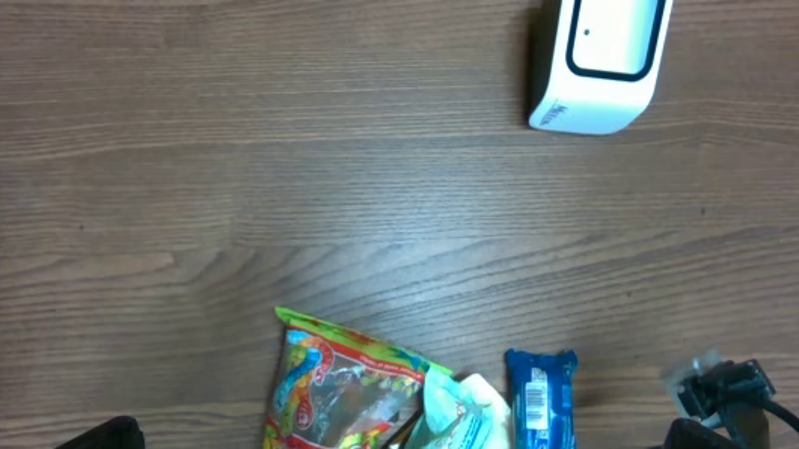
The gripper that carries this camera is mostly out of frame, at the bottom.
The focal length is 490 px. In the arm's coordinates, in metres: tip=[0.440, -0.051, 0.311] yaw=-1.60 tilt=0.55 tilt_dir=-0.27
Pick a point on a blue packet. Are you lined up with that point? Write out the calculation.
Blue packet: at (538, 371)
Where the gripper would land: (340, 345)
Offset right in the picture ≈ 0.160 m
Offset up in the picture ≈ -0.021 m
Picture right, in the arm's axes = (cos(yaw), sin(yaw)) = (cos(-1.60), sin(-1.60)) = (-0.029, -1.000)
Picture up, in the arm's axes = (-sin(yaw), cos(yaw)) = (1.000, -0.029)
Move = offset right × picture right + offset up × picture up = 0.160 × (-0.029, -1.000) + (-0.021) × (1.000, -0.029) = (-0.026, -0.159) m
Goal = tip + move = (0.440, -0.051) + (-0.026, -0.159) = (0.414, -0.210) m
Distance to move = √((-0.026)² + (-0.159)²) = 0.161 m
Lined up (within 0.02 m)? 0.161 ≥ 0.02, so no
